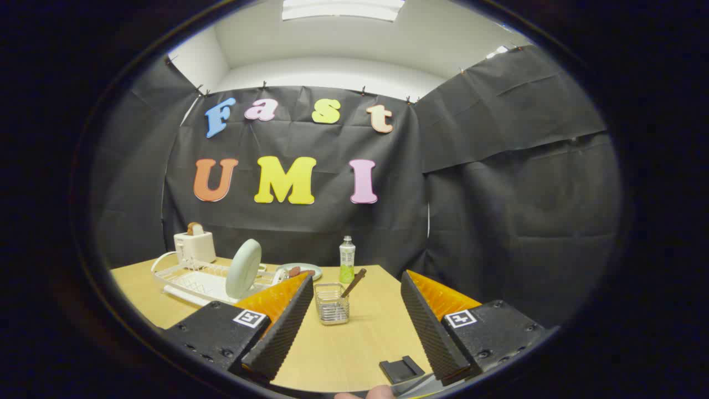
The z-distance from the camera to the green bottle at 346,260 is 64.6 cm.
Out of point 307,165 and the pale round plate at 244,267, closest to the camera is the pale round plate at 244,267.
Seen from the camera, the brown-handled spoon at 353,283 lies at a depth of 35.8 cm.
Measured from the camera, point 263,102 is 92.7 cm away.
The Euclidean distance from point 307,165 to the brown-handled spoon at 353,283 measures 83.2 cm.
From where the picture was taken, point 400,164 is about 115.2 cm away.
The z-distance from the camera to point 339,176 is 103.5 cm.
